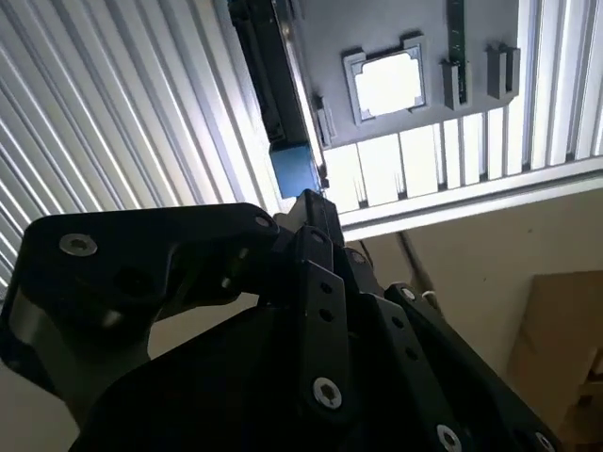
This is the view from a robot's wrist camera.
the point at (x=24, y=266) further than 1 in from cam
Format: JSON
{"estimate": true}
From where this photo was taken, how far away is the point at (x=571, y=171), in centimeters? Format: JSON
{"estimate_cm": 35.9}
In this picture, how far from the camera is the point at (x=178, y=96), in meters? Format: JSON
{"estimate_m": 0.321}
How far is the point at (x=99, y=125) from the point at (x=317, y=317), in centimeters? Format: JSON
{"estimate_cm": 33.3}
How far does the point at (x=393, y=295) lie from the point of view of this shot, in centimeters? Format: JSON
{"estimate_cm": 11.4}
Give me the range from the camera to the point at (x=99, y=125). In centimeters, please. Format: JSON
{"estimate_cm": 33.4}
